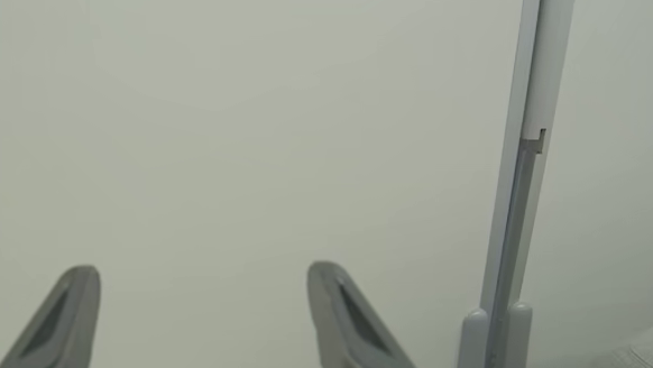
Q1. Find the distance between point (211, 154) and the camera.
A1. 24.9 inches

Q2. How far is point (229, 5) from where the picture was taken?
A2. 23.9 inches

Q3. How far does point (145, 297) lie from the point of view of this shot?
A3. 25.0 inches

